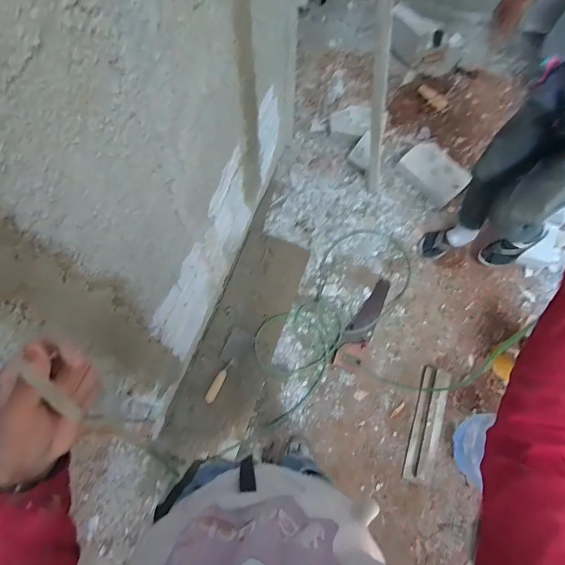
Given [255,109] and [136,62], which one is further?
[255,109]

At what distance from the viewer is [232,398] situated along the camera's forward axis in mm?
1406

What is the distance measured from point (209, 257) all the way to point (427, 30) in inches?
72.00

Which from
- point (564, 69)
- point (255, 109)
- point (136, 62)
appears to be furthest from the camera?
point (255, 109)

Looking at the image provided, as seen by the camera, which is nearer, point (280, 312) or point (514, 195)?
point (514, 195)

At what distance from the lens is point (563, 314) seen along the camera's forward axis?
358mm

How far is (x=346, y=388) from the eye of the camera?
1474 mm

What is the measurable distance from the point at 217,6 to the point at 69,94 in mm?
486

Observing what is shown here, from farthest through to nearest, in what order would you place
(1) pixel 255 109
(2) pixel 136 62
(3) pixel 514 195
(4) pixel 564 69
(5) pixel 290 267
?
(5) pixel 290 267 → (1) pixel 255 109 → (3) pixel 514 195 → (4) pixel 564 69 → (2) pixel 136 62

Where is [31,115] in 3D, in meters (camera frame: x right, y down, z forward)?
(-0.318, -0.212, 0.478)

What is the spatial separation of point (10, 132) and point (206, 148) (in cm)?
57.9

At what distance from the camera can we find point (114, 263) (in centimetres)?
75.8

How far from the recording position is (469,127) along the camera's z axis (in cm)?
199.9

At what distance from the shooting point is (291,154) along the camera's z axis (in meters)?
1.85

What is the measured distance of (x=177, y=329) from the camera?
1.25m

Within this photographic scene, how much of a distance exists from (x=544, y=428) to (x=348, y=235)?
1.45 m

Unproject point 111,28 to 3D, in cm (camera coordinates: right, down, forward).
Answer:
(-25.3, -37.6, 55.7)

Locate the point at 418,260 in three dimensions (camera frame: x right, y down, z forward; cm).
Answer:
(61.3, -9.9, 169.5)

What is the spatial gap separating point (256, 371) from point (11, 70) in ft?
3.95

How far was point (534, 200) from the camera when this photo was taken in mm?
1093

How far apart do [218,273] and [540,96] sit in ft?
3.82

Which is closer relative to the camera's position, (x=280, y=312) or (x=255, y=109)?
(x=255, y=109)

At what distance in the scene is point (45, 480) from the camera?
13.17 inches
